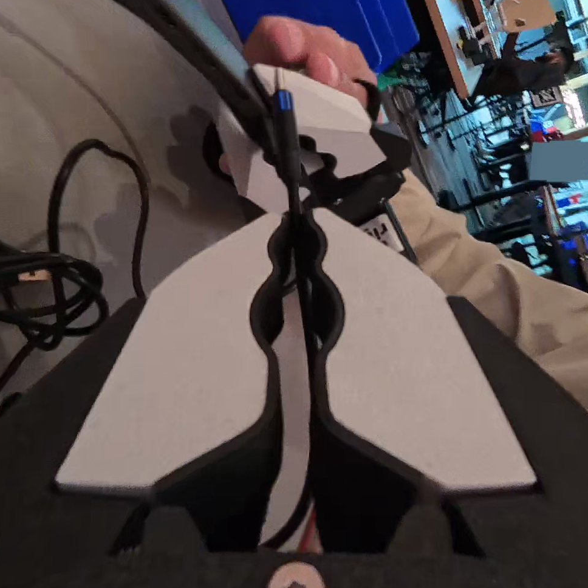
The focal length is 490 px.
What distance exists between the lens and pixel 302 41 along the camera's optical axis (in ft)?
0.617

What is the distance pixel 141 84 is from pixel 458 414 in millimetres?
273

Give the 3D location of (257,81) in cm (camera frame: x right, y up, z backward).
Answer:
(-1.2, 7.2, -15.6)

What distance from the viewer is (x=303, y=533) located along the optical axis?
1.016ft

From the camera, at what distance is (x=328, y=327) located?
9.5 centimetres

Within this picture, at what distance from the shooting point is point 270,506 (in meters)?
0.290

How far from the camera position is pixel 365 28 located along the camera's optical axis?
0.345m

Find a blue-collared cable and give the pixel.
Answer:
(285, 139)

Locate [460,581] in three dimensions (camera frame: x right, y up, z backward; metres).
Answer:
(0.017, -0.029, -0.052)

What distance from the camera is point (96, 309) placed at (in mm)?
220

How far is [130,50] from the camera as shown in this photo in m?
0.278

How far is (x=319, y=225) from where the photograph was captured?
115mm
